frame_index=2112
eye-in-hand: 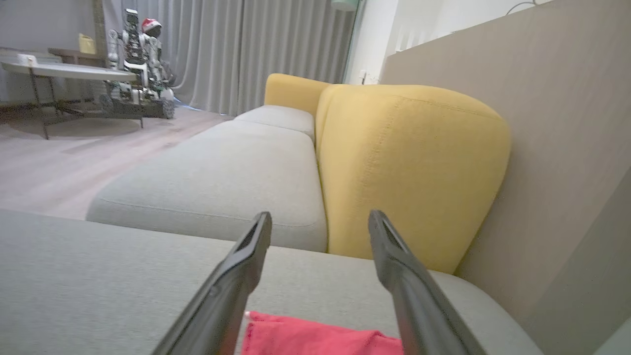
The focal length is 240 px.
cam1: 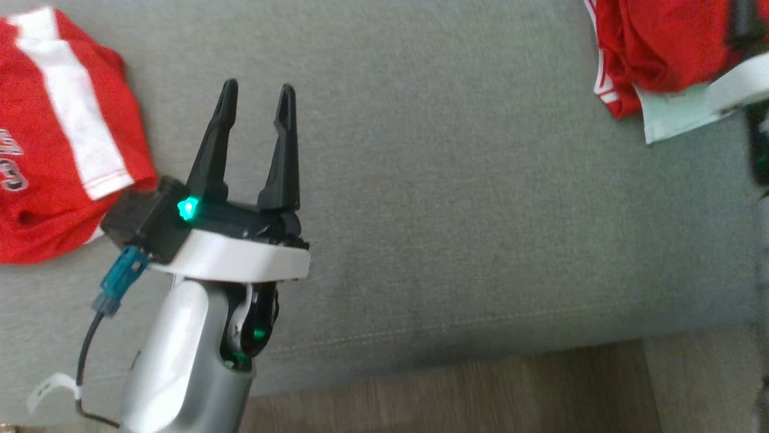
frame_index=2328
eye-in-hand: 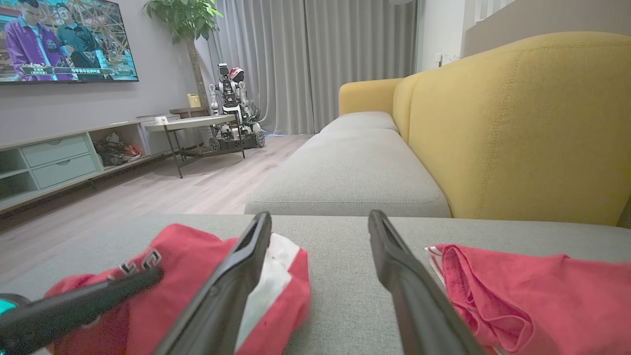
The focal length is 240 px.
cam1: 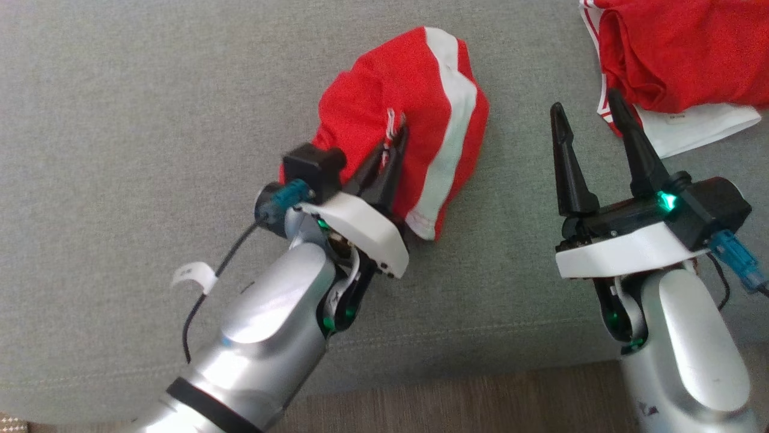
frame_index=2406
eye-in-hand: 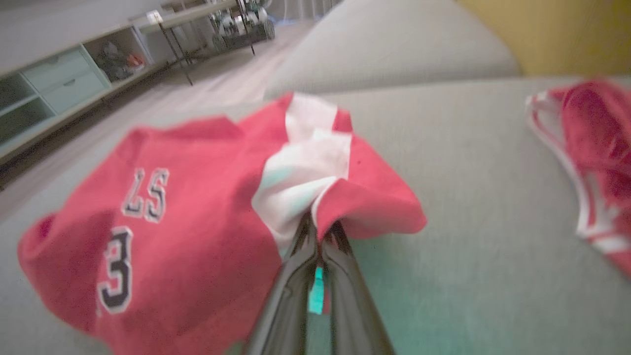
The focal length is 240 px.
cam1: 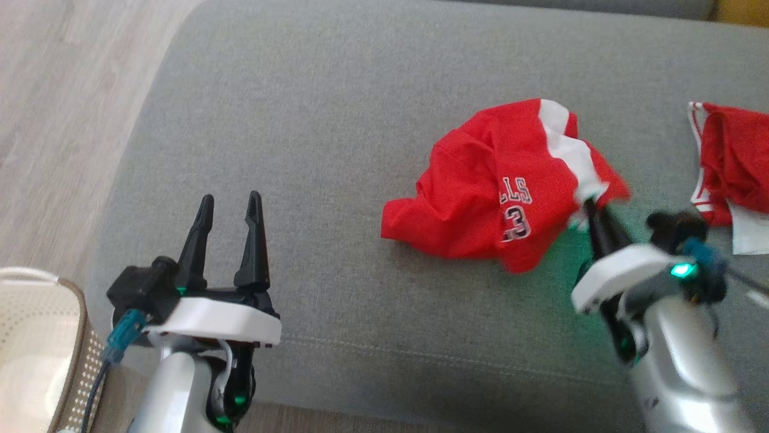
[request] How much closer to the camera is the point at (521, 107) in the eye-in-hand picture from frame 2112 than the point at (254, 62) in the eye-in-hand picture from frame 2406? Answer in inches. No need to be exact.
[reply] 63 inches
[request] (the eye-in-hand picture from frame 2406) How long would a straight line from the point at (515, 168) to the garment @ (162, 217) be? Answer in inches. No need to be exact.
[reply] around 9 inches
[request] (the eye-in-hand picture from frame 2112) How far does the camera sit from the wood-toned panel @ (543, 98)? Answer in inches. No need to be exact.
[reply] around 17 inches
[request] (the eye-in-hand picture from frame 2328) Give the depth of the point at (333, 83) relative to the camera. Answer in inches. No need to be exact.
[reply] around 138 inches
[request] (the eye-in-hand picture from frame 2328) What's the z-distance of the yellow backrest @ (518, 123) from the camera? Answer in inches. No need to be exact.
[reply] around 17 inches
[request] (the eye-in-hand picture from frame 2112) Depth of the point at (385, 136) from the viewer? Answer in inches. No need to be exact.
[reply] around 18 inches
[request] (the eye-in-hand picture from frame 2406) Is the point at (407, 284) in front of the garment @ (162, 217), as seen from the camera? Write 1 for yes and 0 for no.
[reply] 0
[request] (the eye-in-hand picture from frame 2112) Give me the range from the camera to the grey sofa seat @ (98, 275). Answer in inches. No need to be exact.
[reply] around 11 inches
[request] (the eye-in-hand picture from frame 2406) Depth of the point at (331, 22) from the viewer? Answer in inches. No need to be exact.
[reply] around 32 inches
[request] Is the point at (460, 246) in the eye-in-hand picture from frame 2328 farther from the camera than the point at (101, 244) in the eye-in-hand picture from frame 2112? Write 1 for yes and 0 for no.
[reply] 0
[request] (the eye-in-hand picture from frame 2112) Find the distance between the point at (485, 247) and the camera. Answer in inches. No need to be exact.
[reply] around 20 inches
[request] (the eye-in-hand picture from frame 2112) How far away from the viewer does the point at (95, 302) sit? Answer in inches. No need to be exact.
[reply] around 10 inches
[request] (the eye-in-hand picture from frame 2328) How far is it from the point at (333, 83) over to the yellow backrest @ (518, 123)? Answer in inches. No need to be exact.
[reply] around 135 inches
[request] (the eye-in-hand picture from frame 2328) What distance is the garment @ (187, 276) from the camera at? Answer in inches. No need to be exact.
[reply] around 7 inches
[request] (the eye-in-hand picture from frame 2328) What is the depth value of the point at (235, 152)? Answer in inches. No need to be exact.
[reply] around 116 inches
